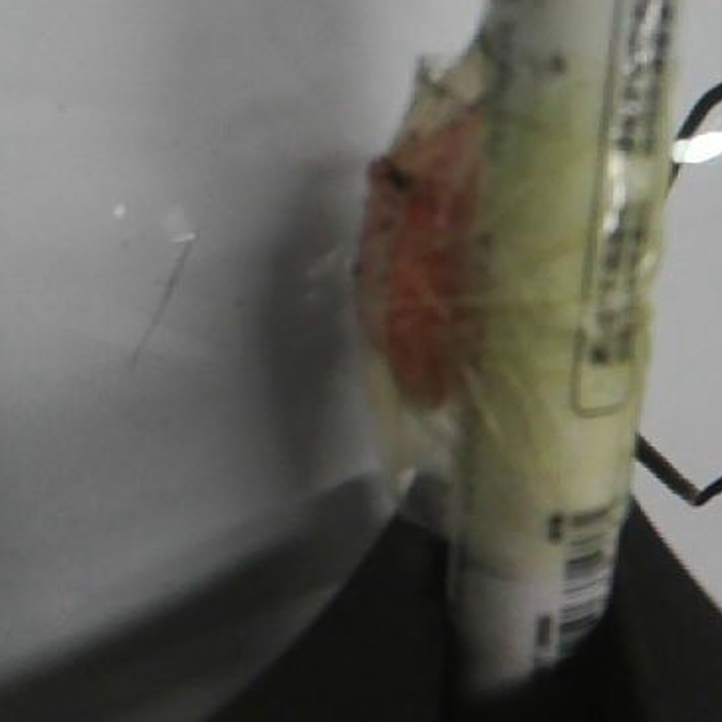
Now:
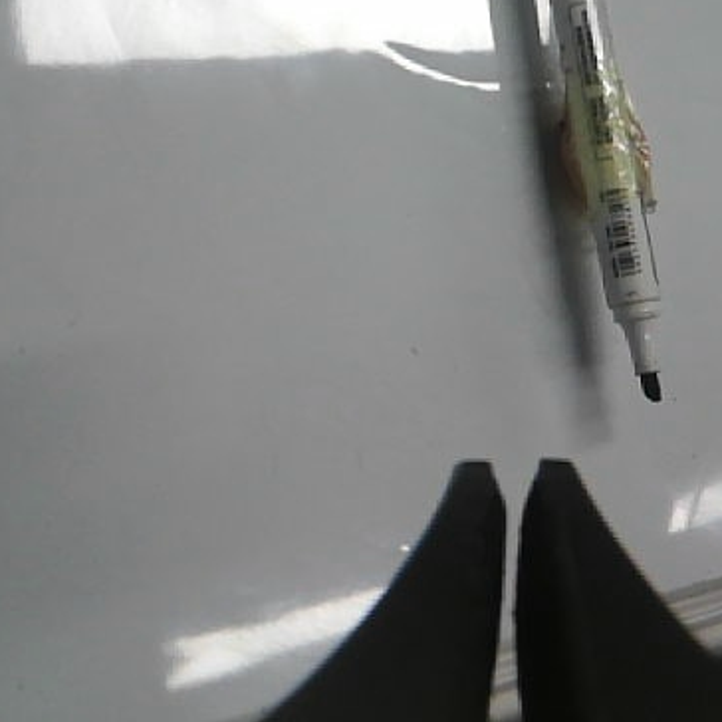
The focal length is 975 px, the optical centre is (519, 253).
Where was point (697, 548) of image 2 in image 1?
out of view
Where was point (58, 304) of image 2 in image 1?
out of view
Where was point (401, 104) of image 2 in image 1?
out of view
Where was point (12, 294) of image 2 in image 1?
out of view
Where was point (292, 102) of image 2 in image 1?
out of view
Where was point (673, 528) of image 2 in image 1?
out of view
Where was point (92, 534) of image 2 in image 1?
out of view
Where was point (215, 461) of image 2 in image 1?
out of view
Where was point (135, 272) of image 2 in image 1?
out of view
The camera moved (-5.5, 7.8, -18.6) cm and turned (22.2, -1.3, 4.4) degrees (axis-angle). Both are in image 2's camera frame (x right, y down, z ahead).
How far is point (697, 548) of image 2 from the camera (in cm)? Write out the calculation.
Same point in image 1: out of view, so can't triangulate
Depth ~ 28.9 cm
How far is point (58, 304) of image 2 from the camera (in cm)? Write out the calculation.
Same point in image 1: out of view, so can't triangulate
Depth ~ 22.3 cm
